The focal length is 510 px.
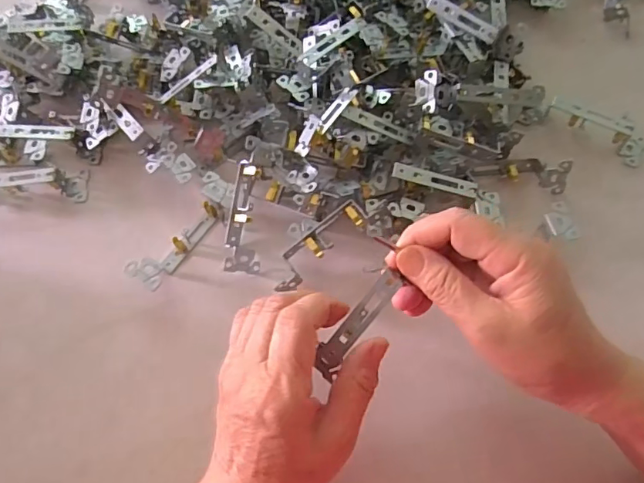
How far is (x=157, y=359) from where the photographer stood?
0.389m

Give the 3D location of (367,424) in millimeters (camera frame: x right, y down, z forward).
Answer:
(33, 131, 364)

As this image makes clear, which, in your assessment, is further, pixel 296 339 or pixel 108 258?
pixel 108 258

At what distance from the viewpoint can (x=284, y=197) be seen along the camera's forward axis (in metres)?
0.429

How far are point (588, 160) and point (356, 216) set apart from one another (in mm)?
219

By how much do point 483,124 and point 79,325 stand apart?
1.236 feet

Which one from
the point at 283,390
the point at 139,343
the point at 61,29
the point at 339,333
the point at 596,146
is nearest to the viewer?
the point at 283,390

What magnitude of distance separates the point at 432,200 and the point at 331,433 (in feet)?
0.733

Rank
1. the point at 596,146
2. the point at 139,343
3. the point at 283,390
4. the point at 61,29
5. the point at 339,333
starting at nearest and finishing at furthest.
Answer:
the point at 283,390 < the point at 339,333 < the point at 139,343 < the point at 596,146 < the point at 61,29

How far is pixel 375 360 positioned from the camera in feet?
0.970

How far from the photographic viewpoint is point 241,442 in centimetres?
28.4

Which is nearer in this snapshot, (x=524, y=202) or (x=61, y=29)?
(x=524, y=202)

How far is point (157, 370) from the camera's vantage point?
15.20 inches

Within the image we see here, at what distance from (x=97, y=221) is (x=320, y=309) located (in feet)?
0.838

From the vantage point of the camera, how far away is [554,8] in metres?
0.495

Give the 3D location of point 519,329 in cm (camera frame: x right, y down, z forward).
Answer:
(10.4, 4.6, 26.8)

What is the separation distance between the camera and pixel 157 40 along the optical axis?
0.496 meters

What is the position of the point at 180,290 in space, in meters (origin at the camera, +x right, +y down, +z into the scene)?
(-0.114, 0.040, 0.411)

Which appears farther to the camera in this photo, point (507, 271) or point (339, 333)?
point (339, 333)

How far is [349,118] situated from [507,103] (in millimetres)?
138

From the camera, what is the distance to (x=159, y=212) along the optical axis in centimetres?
44.4

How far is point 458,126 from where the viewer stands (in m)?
0.432

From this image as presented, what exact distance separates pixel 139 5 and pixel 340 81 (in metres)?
0.279
